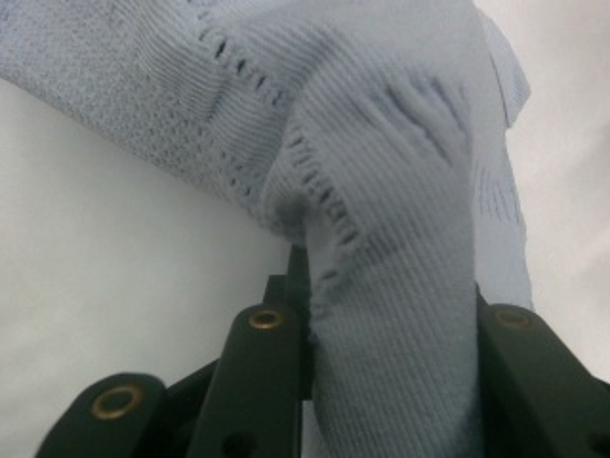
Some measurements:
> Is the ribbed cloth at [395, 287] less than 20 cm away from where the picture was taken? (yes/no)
yes
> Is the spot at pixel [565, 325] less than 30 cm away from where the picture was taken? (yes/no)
yes
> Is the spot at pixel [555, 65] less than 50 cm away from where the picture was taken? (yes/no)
yes
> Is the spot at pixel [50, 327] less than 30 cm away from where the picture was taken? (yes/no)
yes
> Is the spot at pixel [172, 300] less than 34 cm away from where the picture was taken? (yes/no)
yes
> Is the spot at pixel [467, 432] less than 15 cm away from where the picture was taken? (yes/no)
yes
